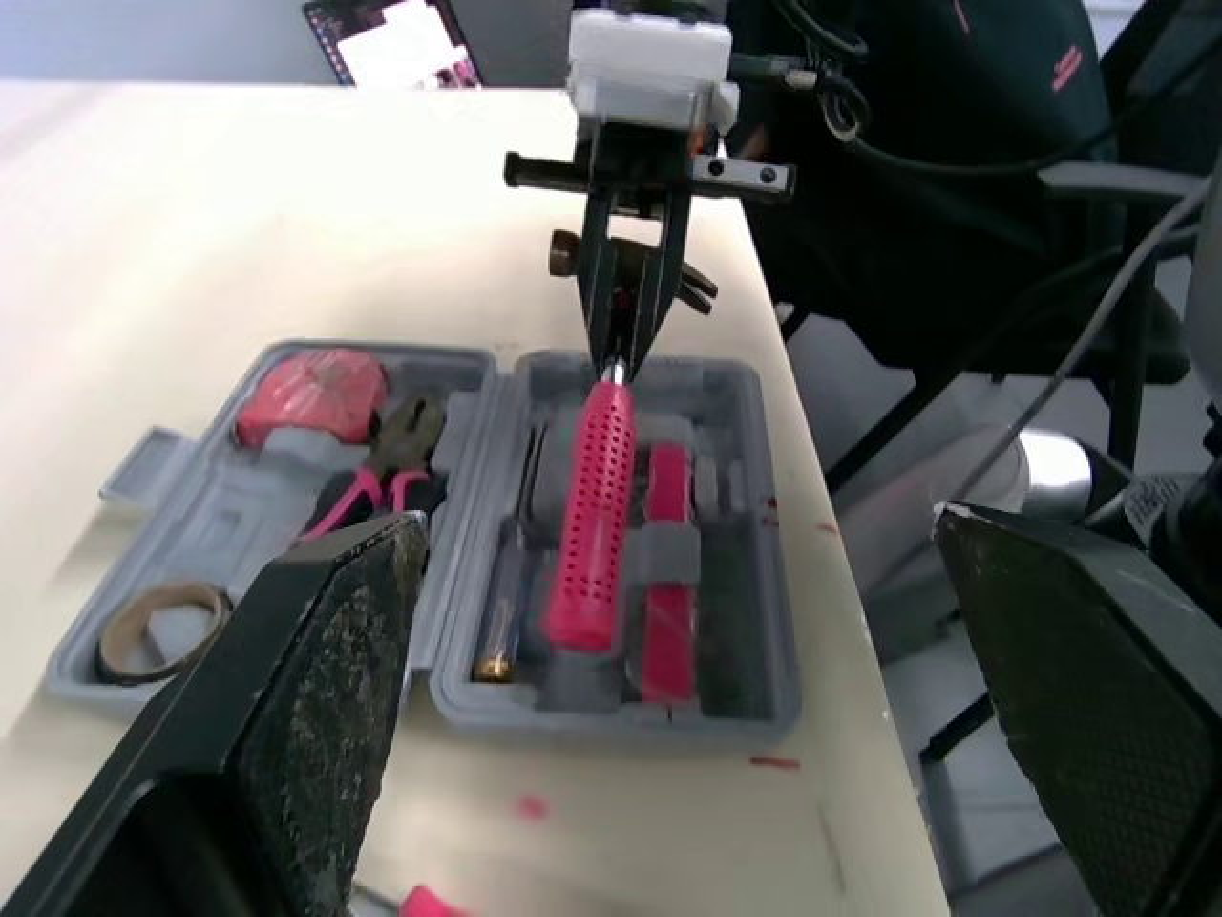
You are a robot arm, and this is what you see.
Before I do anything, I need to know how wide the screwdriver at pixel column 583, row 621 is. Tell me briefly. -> Around 2.0 cm across.
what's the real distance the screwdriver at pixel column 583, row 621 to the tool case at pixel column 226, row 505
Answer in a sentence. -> I'd say 16.9 cm.
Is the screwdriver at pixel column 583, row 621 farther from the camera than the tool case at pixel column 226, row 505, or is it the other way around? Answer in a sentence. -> The tool case is farther.
